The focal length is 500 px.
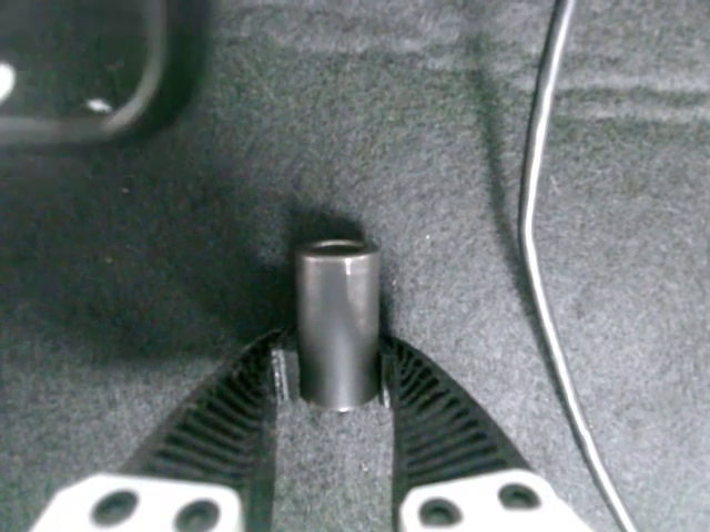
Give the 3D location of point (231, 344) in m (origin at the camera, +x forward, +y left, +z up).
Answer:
(0.127, 0.030, -0.022)

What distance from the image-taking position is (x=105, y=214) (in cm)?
12.1

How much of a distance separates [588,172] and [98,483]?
118 mm

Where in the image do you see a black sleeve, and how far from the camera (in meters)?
(335,305), 0.107 meters

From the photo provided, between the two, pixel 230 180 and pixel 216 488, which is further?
pixel 230 180

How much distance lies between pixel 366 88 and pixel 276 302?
0.183 ft

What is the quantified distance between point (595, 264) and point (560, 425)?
43 millimetres

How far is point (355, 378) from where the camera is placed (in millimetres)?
111

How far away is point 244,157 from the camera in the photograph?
11.9cm

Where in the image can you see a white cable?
(537, 278)

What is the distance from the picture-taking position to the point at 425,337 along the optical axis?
0.418ft

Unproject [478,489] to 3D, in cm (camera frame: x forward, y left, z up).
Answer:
(7.6, -1.9, -3.5)

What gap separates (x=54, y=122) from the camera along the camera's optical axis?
11.7 centimetres

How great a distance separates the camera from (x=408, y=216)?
0.401 ft

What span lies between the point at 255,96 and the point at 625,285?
101 millimetres

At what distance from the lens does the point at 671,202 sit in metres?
0.123

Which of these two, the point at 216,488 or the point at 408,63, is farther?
the point at 408,63

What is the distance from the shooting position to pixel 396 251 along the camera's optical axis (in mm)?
124
